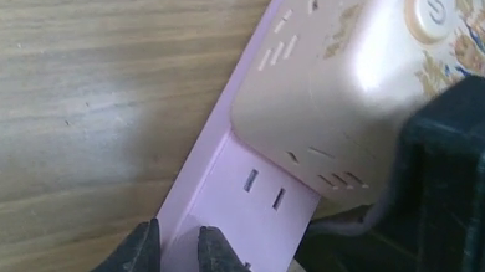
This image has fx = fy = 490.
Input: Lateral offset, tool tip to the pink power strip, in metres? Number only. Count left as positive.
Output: -0.015
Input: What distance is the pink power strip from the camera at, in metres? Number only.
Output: 0.154
